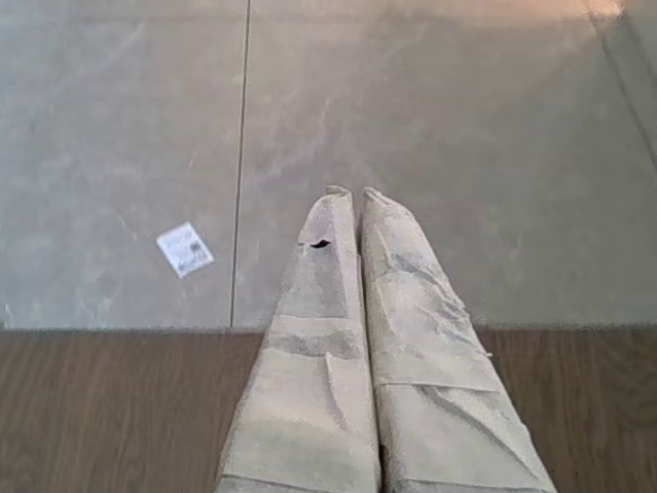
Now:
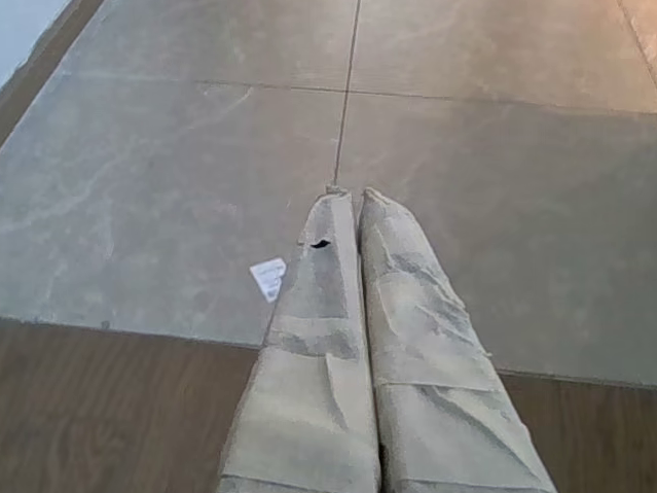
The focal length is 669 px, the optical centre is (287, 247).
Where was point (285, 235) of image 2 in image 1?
[192, 197]
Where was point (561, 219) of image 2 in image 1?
[487, 148]
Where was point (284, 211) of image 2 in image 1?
[189, 168]
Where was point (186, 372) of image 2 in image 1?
[96, 368]
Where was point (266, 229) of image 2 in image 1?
[171, 190]
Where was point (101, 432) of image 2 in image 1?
[6, 450]
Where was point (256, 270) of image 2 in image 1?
[163, 241]
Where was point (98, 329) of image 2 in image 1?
out of view
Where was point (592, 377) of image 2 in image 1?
[527, 322]
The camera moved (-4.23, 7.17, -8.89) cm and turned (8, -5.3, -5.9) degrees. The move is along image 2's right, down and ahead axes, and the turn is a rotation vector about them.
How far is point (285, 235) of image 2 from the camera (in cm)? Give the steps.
Match in image 1: (192, 197)
Lens distortion: small
Without the rotation = (192, 197) rotated by (-8, 5.3, 5.9) degrees = (255, 284)
Parallax in y = 284 - 235 = 49 px
Pixels from centre = 284 - 247 = 37 px
Depth = (focal length * move down - pixels from centre * move ahead) / parallax = (669 * 7.17 - 37 * (-8.89)) / 49 = (4796.73 - (-328.93)) / 49 = 5125.66 / 49 = 104.6 cm
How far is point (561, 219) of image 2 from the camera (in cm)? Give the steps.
Match in image 1: (487, 148)
Lens distortion: small
Without the rotation = (487, 148) rotated by (-8, 5.3, 5.9) degrees = (559, 265)
Parallax in y = 265 - 219 = 46 px
Pixels from centre = 265 - 247 = 18 px
Depth = (focal length * move down - pixels from centre * move ahead) / parallax = (669 * 7.17 - 18 * (-8.89)) / 46 = (4796.73 - (-160.02)) / 46 = 4956.75 / 46 = 107.8 cm
